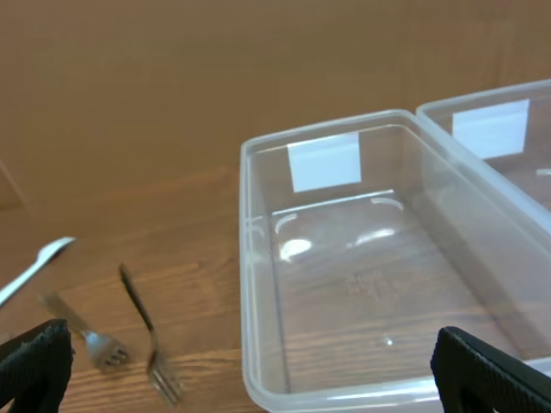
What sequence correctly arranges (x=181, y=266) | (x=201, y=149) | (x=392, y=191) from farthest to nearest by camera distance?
1. (x=201, y=149)
2. (x=392, y=191)
3. (x=181, y=266)

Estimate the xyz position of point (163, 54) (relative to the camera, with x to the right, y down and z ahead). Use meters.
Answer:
(-0.162, -0.220, 0.530)

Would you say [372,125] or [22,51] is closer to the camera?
[372,125]

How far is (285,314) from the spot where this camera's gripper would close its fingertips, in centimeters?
24.0

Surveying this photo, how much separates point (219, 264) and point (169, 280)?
56 millimetres

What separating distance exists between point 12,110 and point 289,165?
1.481 feet

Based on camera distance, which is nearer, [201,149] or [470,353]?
[470,353]

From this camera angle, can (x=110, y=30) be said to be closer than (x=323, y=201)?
No

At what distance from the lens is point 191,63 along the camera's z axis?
54.0cm

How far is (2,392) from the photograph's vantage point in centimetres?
6.7

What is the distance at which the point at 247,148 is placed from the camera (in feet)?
1.338

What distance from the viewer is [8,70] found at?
1.709 feet

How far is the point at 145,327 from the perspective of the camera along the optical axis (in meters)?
0.340

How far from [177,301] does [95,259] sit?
0.507ft

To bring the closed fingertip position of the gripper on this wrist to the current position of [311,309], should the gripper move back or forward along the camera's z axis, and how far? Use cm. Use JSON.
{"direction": "forward", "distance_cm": 23.2}

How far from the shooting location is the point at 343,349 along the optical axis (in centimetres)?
28.8

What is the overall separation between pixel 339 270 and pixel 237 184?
0.808 ft

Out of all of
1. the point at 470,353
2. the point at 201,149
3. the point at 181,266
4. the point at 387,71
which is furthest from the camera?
the point at 201,149

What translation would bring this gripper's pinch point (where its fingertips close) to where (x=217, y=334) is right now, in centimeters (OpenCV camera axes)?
(-4.4, 7.7, 22.5)

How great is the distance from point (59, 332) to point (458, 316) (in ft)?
0.956

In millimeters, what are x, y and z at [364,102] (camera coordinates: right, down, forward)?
(139, -163, 594)

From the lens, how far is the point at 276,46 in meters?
0.538

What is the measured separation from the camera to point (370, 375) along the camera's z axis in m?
0.267

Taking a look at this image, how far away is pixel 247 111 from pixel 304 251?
28.5cm

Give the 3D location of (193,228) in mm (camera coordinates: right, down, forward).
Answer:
(-105, 29, 473)

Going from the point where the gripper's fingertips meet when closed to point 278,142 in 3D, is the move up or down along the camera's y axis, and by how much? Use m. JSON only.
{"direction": "up", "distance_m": 0.105}

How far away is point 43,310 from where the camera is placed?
38.5cm
